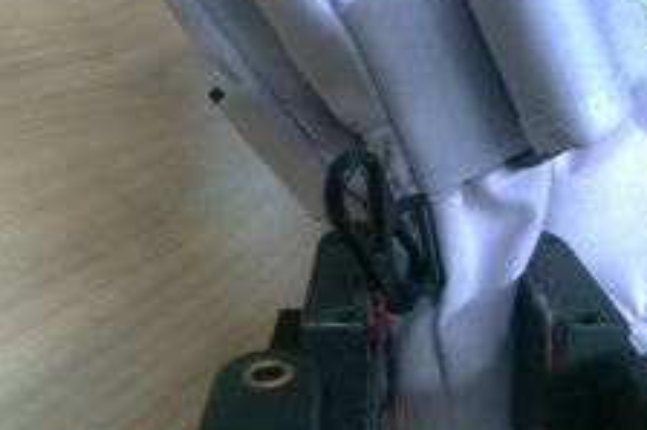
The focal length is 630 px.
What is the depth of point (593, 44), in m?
0.073
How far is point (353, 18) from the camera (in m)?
0.080
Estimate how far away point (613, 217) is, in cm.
9.9
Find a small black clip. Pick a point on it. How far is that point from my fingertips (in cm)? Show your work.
Where the fingertips would meet: pixel (432, 299), depth ≈ 11.4 cm
Small black clip: pixel (388, 238), depth ≈ 8.5 cm
Forward = object depth - fingertip depth = 8.5 - 11.4 = -2.9 cm
Right of the fingertips ≈ -0.8 cm
Down from the fingertips ≈ -1.0 cm
Distance = √(forward² + right² + down²) = √((-2.9)² + (-0.8)² + (-1.0)²) = 3.2 cm
